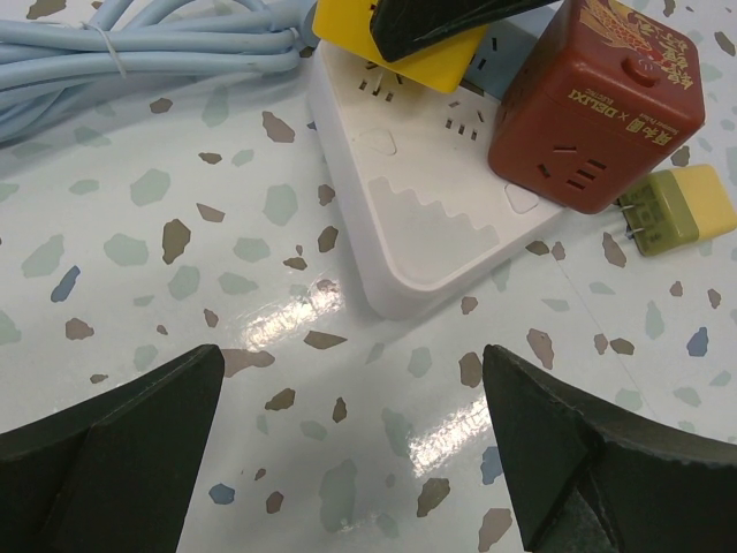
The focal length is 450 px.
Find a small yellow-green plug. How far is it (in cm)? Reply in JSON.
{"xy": [678, 207], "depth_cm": 22.5}
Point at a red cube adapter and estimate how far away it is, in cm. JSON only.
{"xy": [599, 110], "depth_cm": 15.3}
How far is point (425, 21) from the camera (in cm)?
14.3
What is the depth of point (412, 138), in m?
0.186
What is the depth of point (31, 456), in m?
0.066
